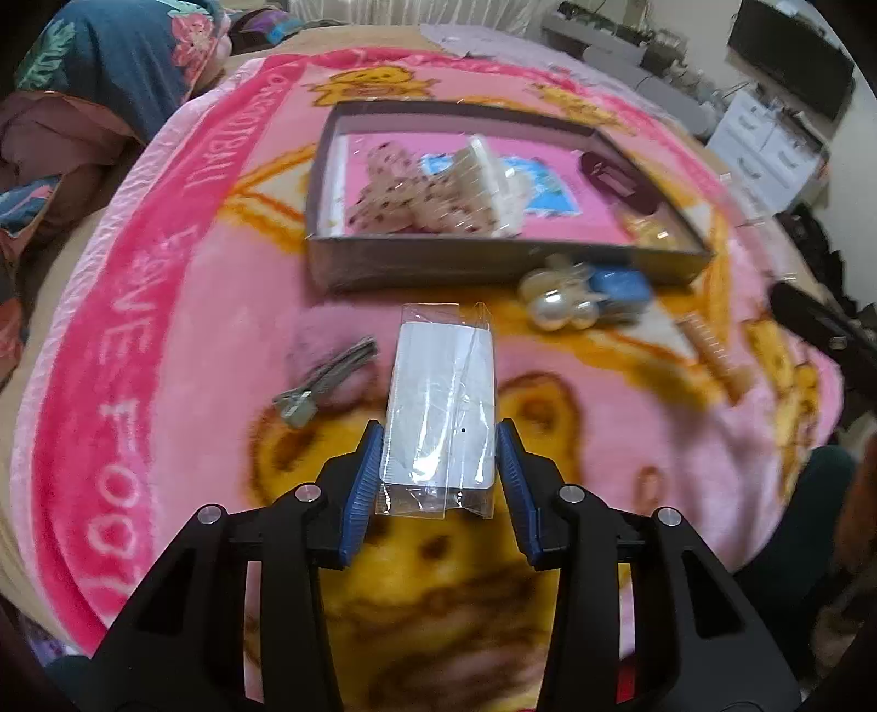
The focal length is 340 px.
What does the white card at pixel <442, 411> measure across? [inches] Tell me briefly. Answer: I'd put it at 1.5 inches.
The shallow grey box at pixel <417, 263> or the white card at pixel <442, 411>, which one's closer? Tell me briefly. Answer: The closer one is the white card.
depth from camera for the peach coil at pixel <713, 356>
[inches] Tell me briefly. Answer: Close to 7.0 inches.
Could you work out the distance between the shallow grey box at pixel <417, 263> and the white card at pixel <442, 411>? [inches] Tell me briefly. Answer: The distance is about 3.3 inches.
